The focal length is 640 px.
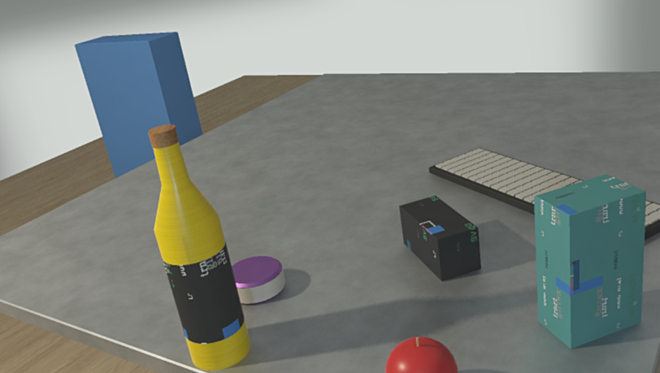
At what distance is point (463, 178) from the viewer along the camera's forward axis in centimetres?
115.8

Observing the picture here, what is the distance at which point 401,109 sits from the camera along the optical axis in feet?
5.437

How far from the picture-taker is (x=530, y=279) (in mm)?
855

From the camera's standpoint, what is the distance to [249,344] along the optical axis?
0.812 m

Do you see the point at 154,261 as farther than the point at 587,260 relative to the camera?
Yes

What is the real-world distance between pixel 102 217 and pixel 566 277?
37.11 inches

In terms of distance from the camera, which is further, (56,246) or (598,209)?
(56,246)

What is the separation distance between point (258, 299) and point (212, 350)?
0.140m

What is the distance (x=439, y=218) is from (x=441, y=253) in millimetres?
66

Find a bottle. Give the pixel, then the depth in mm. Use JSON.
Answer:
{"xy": [197, 262], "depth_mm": 723}

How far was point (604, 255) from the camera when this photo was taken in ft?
2.248

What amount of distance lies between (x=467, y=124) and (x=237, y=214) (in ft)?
1.938

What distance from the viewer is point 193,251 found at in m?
0.718

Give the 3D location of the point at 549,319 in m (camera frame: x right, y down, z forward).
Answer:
(0.256, 0.155, 0.743)

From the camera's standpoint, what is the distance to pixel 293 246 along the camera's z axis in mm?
1047

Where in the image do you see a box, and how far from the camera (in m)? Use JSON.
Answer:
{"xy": [590, 258], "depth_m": 0.680}

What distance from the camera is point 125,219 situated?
126.6 centimetres

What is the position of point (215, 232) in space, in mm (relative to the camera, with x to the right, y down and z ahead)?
(-132, 52, 732)

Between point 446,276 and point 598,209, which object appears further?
point 446,276

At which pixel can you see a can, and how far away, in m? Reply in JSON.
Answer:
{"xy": [258, 279], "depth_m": 0.897}
